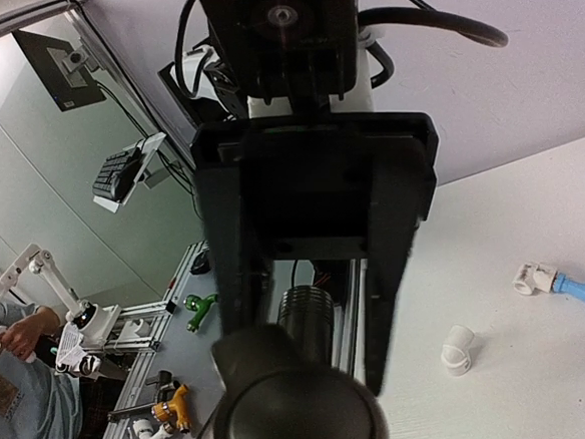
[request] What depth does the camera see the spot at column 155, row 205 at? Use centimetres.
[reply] Its depth is about 152.8 cm.
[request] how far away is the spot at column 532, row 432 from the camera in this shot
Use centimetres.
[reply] It's 27.7 cm away.
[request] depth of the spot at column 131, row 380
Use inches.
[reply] Looks like 28.5 in.
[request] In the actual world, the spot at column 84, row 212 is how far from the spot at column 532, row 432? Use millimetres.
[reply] Close to 1927 mm.
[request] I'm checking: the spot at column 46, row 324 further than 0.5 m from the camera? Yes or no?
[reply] yes
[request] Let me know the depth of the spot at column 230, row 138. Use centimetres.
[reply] 14.5 cm from the camera.
